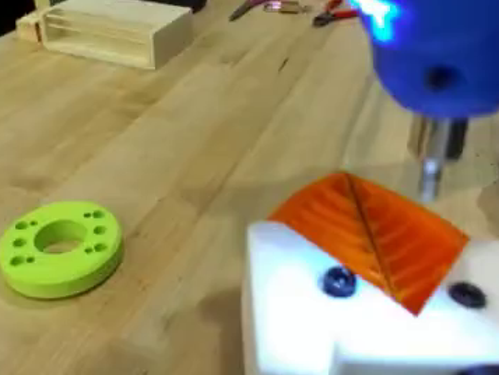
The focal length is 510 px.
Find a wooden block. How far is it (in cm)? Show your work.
Location: (109, 27)
Endpoints: (39, 18), (189, 42)
Span in the image = √((189 - 39)² + (42 - 18)²) = 152 px
Real span ≈ 21.5 cm
Depth = focal length · real span / span in the image = 510 · 21.5 / 152 = 72.1 cm
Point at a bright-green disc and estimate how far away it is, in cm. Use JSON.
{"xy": [60, 249], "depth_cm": 39.0}
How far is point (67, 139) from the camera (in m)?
0.529
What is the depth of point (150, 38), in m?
0.649
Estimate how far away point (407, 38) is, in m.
0.091
